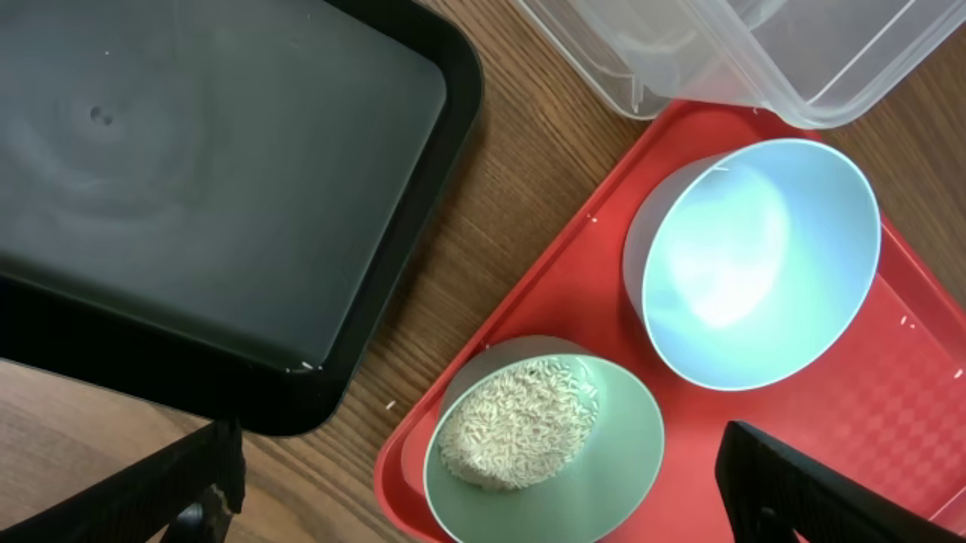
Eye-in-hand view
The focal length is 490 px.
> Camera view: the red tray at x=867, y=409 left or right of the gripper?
right
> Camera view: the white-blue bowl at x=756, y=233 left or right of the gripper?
right
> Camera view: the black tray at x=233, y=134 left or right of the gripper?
left
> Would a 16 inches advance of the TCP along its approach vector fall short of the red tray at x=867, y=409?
no
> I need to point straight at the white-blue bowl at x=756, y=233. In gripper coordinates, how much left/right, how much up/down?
5.8 inches right and 1.0 inches down
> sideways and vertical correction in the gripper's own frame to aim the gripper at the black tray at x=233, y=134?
4.2 inches left and 1.3 inches up
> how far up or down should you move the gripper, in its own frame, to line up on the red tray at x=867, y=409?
5.9 inches down
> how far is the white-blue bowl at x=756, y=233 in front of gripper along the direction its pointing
6.9 inches
